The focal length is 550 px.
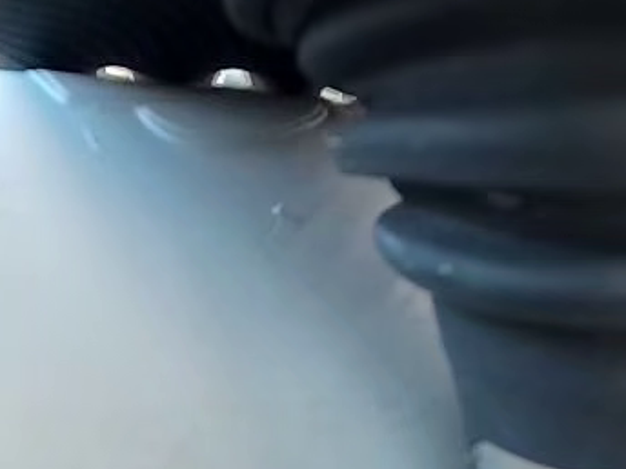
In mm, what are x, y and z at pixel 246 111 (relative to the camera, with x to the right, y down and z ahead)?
(-10, -17, 79)

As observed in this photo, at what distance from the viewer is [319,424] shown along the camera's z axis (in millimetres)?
69

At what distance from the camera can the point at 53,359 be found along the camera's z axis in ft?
0.203

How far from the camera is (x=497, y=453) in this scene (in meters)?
0.066

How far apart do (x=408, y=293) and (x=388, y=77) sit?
1.27 inches

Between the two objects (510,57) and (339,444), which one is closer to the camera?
(510,57)

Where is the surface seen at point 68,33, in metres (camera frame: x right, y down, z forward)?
(-0.033, -0.027, 0.075)

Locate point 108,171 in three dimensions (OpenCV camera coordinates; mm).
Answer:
(-26, -8, 69)

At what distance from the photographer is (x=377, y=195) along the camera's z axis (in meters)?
0.078

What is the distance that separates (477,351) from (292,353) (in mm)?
23

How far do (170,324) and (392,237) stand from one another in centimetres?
2.9

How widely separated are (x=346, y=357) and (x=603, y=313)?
31mm

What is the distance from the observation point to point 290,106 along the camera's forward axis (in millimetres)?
82

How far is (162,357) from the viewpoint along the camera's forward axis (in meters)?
0.065

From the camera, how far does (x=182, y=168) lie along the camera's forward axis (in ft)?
0.237

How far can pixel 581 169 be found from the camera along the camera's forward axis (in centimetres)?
4.6

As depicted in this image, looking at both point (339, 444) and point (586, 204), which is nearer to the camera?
point (586, 204)

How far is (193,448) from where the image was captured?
6.5cm
